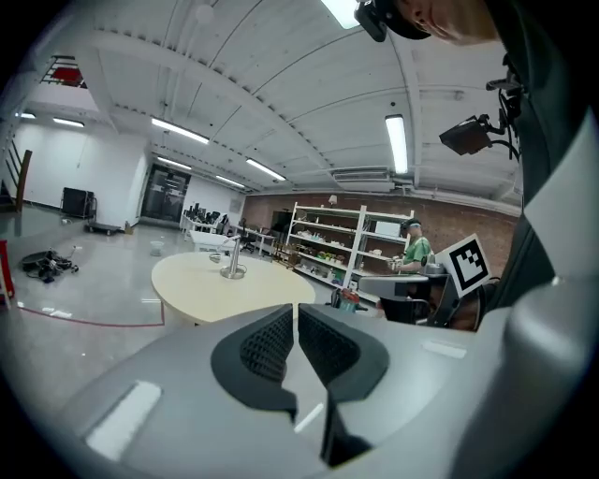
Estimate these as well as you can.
how far behind the spot at pixel x=363, y=285, depth-wise, is the spot at pixel x=348, y=176 in centimeters?

Approximately 298 cm

Find the distance between the spot at pixel x=338, y=217 and the camera. Use centimeters.

Approximately 399 cm

Can you tell me whether the spot at pixel x=292, y=219 or the spot at pixel x=401, y=217 is closer to the camera?

The spot at pixel x=401, y=217

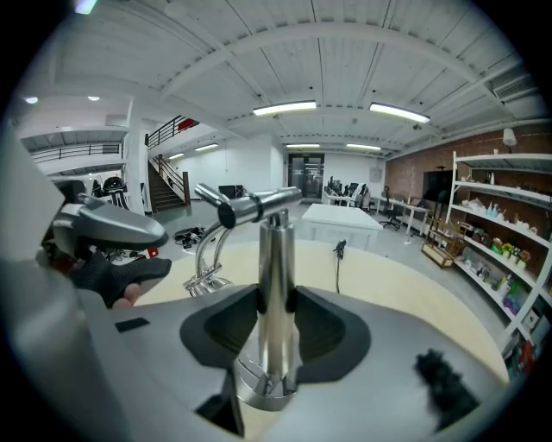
how far behind the spot at pixel x=386, y=251, depth-wise, is the spot at pixel x=296, y=120 in centimeters?

Approximately 126 cm

Find the distance between the spot at pixel x=249, y=116 and the camera. Use centimeters.

Approximately 302 cm

Can you tell me whether the spot at pixel x=391, y=292 or the spot at pixel x=364, y=157 is closer to the camera?

The spot at pixel x=391, y=292

